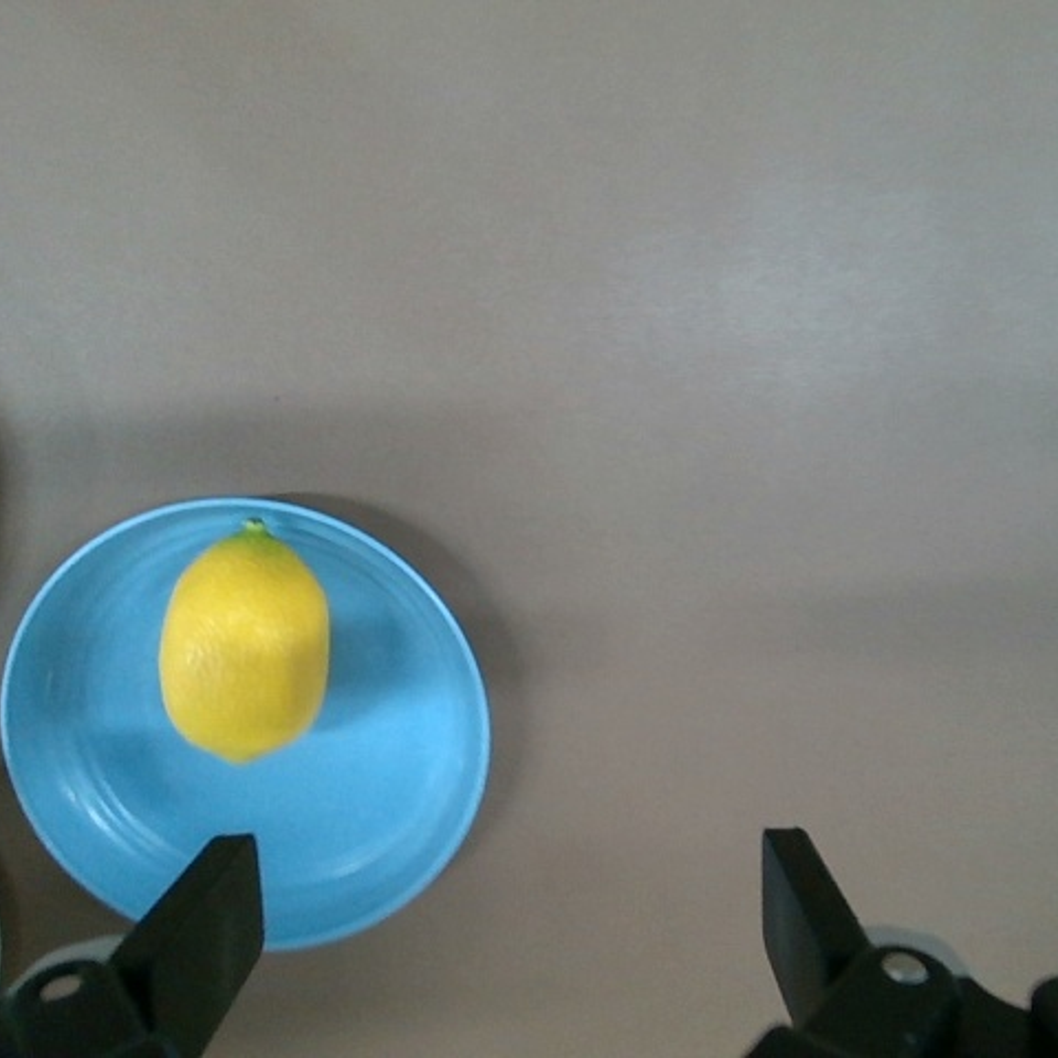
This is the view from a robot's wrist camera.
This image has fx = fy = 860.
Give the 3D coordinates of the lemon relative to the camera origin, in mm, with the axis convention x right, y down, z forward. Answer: (-116, 42, 303)
